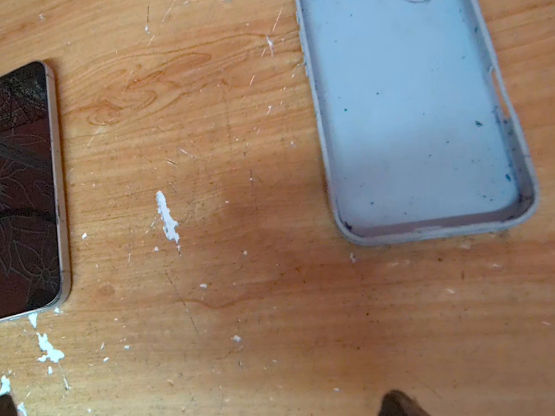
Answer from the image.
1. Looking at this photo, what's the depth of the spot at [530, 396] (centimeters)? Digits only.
15.8
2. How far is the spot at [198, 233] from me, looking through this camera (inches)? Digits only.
7.3
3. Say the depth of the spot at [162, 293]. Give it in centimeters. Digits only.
18.0
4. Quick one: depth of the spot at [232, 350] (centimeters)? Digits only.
17.1
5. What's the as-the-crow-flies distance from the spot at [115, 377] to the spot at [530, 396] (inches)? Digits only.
6.6
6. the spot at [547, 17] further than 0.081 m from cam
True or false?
true
